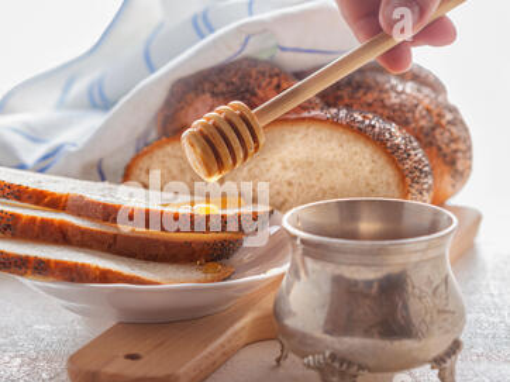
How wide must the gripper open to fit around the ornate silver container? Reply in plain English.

The ornate silver container has a width of 0.065 m.

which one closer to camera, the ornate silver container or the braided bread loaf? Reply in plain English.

When the ornate silver container and the braided bread loaf are compared by distance to the camera, the closer is the ornate silver container.

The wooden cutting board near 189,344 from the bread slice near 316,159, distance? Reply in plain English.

The estimated distance from the bread slice near 316,159 to the wooden cutting board near 189,344 is 0.181 m.

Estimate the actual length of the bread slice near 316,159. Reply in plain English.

At full length, the bread slice near 316,159 measures close to 0.155 m.

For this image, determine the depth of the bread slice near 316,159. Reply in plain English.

In camera coordinates, the bread slice near 316,159 has a depth of 0.582 m.

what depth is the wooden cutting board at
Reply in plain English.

From the lens, the wooden cutting board is about 0.434 m away.

